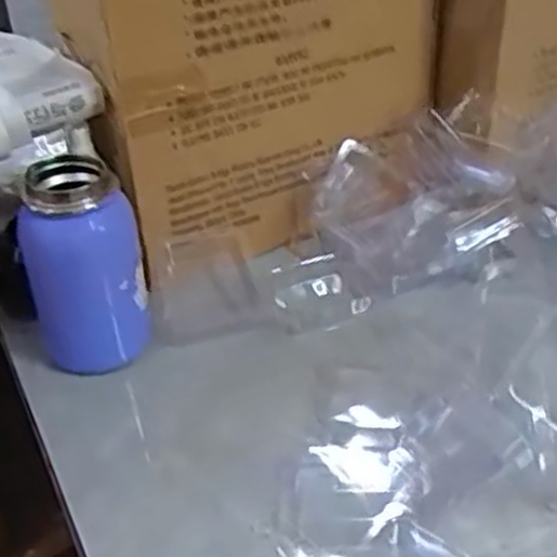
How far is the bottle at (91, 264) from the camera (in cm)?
55.8
